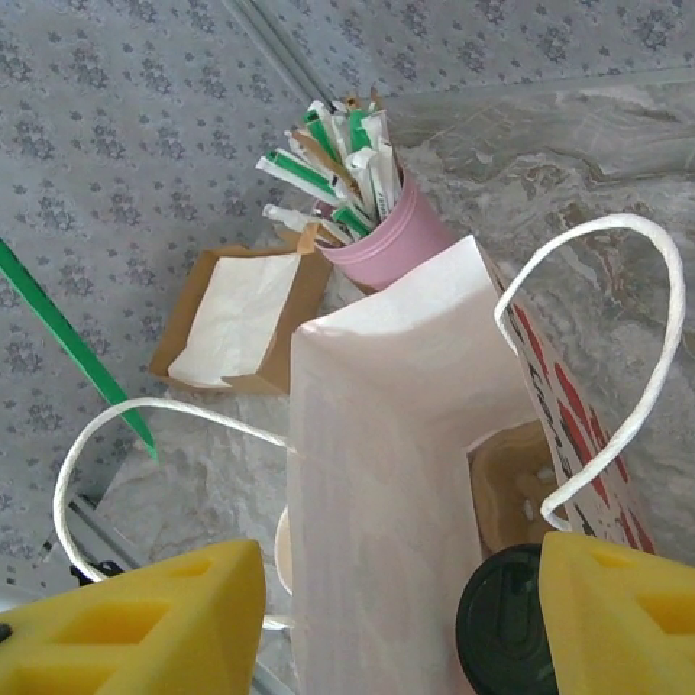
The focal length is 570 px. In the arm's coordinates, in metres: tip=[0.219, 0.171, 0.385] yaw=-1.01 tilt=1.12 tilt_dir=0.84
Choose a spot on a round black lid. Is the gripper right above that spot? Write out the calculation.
Round black lid: at (503, 630)
Going straight down, the gripper lands at: (686, 687)
Gap right in the image ≈ -0.069 m
Gap up in the image ≈ 0.023 m
Image right, in the arm's axes = (cos(yaw), sin(yaw)) = (cos(-1.01), sin(-1.01)) = (0.532, -0.847)
Image up, in the arm's axes = (-sin(yaw), cos(yaw)) = (0.847, 0.532)
Move = gap right × image right + gap up × image up = -0.069 × (0.532, -0.847) + 0.023 × (0.847, 0.532) = (-0.017, 0.071) m
Goal = tip + move = (0.219, 0.171) + (-0.017, 0.071) = (0.202, 0.242) m
Length of the move = √((-0.017)² + 0.071²) = 0.073 m
Lined up (within 0.02 m)? 0.073 ≥ 0.02, so no
